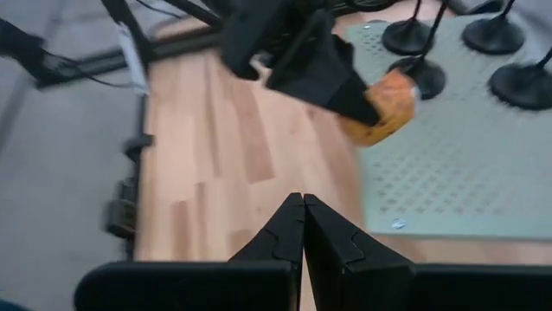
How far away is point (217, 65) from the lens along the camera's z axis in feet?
2.165

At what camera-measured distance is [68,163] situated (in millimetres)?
1650

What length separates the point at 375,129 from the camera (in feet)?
0.611

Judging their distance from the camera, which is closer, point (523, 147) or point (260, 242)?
point (260, 242)

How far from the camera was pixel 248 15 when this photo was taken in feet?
0.509

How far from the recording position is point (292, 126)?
52.4 cm

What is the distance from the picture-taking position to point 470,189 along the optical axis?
25.7cm

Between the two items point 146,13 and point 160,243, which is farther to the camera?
point 146,13

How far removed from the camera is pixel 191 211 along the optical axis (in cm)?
45.5

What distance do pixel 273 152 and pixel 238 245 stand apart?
0.170 meters

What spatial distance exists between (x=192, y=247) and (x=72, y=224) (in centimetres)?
135.5

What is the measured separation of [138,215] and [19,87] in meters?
2.553

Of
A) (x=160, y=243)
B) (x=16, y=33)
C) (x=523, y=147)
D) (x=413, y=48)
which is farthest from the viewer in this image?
(x=16, y=33)

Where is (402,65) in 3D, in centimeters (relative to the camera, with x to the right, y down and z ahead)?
(15.5, -11.0, 34.0)

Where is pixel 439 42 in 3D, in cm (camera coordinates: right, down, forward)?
(21.9, -15.2, 37.3)

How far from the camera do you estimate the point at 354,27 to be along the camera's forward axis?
41.5 cm

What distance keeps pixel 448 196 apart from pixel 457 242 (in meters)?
0.166

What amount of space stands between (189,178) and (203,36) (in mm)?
404

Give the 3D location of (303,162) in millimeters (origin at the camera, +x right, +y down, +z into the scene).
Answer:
(47, 12, 479)

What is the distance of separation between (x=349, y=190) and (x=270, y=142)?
0.544 feet

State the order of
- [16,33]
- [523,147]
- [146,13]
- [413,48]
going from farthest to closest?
[146,13] → [16,33] → [413,48] → [523,147]

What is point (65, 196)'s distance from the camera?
1516 mm
